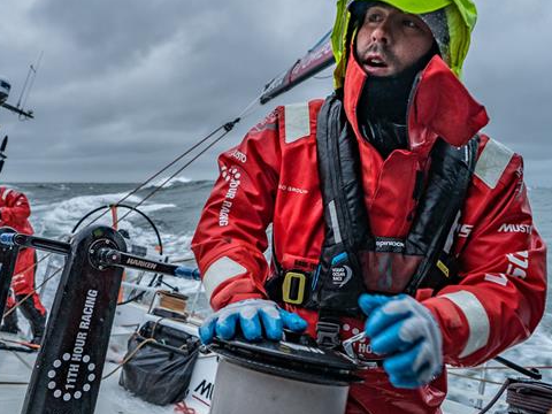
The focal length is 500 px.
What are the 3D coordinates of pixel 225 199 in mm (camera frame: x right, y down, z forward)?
(-136, -20, 1329)

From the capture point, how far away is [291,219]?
1377 millimetres

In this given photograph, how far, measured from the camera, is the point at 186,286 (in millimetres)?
10038

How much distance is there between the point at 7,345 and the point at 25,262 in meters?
2.18

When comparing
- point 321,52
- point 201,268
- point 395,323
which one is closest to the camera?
point 395,323

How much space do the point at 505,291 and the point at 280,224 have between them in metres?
0.55

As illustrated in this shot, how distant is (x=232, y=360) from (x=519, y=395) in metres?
1.79

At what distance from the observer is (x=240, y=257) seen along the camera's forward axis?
1199mm

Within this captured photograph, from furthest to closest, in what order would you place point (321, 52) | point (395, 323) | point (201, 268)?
point (321, 52) > point (201, 268) > point (395, 323)

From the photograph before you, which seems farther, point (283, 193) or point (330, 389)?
point (283, 193)

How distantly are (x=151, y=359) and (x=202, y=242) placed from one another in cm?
340

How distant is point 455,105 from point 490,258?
388 mm

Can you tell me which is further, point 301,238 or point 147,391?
point 147,391

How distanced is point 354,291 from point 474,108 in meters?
0.53

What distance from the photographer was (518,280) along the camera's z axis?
1.21 metres

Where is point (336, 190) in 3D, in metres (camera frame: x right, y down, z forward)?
(0.15, -0.04, 1.35)

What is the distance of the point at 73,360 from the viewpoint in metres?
1.57

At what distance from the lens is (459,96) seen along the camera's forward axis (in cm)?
127

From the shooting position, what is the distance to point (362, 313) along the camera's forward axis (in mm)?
1305

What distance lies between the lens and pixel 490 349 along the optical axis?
1126mm

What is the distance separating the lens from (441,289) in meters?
1.35

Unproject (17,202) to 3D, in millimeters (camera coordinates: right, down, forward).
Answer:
(-3867, -61, 7046)

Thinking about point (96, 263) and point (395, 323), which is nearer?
point (395, 323)
